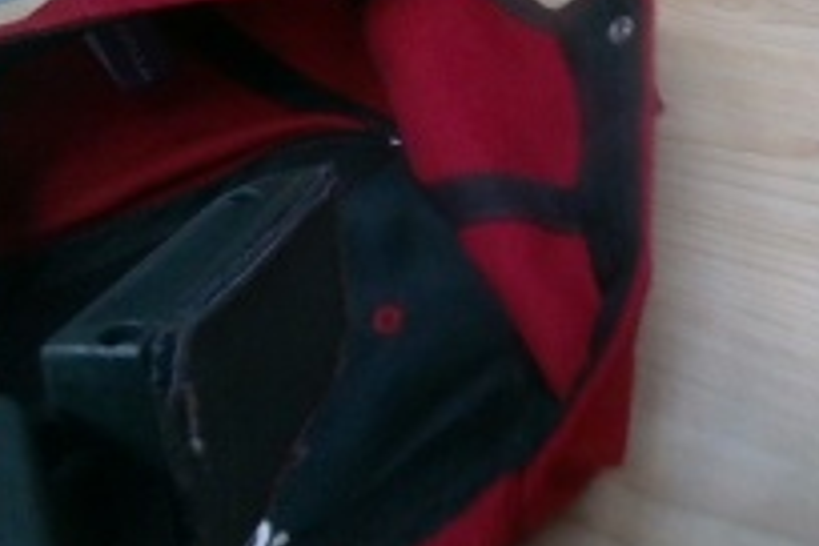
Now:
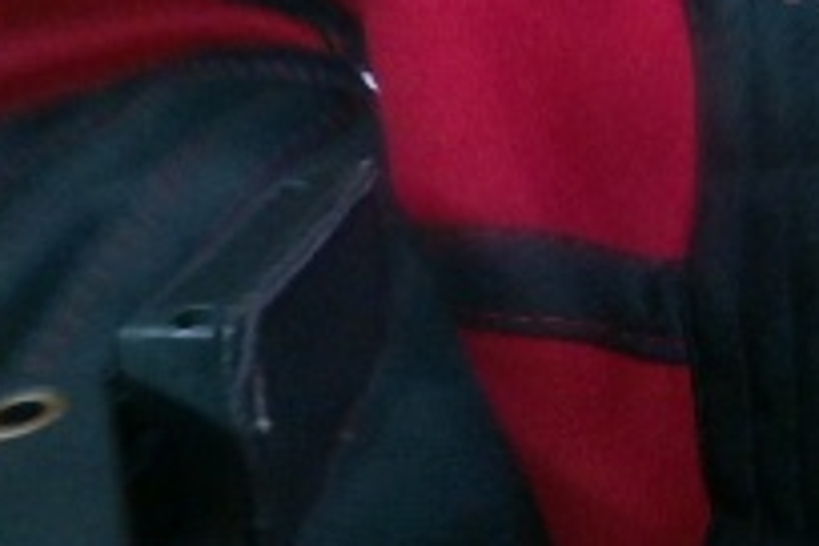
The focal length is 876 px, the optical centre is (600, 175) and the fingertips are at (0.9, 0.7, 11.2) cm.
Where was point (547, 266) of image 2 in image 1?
[498, 190]
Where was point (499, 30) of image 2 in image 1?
[463, 85]
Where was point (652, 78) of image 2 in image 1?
[550, 95]
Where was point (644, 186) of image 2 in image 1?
[549, 147]
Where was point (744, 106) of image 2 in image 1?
[595, 100]
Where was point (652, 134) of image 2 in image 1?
[552, 122]
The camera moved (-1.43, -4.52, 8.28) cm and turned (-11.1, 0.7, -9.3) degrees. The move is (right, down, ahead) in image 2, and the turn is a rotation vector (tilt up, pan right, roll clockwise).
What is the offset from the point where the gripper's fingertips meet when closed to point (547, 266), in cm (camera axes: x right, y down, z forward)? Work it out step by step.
Match in image 1: (498, 190)
Lens distortion: small
With the camera's turn undone = (498, 190) rotated by (11.1, -0.7, 9.3) degrees = (498, 1)
Shift in y = 1 - 266 = -265 px
Pixels from centre = 1 - 175 = -174 px
Depth = (focal length * move down - pixels from centre * move ahead) / shift = (876 * (-4.52) - (-174) * 8.28) / (-265) = (-3959.52 - (-1440.72)) / (-265) = -2518.8 / (-265) = 9.5 cm
Right of the camera = (x - centre x) * depth / focal length = (547 - 600) * 9.5 / 876 = -0.6 cm
Down from the camera = (y - centre y) * depth / focal length = (266 - 175) * 9.5 / 876 = 1.0 cm
From the fingertips = (right, down, depth) - fingertips = (-0.6, 1.0, 9.5) - (0.9, 0.7, 11.2) = (-1.5, 0.3, -1.7) cm
Between the fingers? yes
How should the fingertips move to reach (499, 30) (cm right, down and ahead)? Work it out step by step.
Match in image 1: (463, 85)
Lens distortion: small
With the camera's turn undone = (463, 85) rotated by (11.1, -0.7, 9.3) degrees = (477, -115)
Shift in y = -115 - 30 = -145 px
Pixels from centre = -115 - 175 = -290 px
Depth = (focal length * move down - pixels from centre * move ahead) / shift = (876 * (-4.52) - (-290) * 8.28) / (-145) = (-3959.52 - (-2401.2)) / (-145) = -1558.32 / (-145) = 10.7 cm
Right of the camera = (x - centre x) * depth / focal length = (499 - 600) * 10.7 / 876 = -1.2 cm
Down from the camera = (y - centre y) * depth / focal length = (30 - 175) * 10.7 / 876 = -1.8 cm
From the fingertips = (right, down, depth) - fingertips = (-1.2, -1.8, 10.7) - (0.9, 0.7, 11.2) = (-2.1, -2.5, -0.5) cm
Between the fingers? no
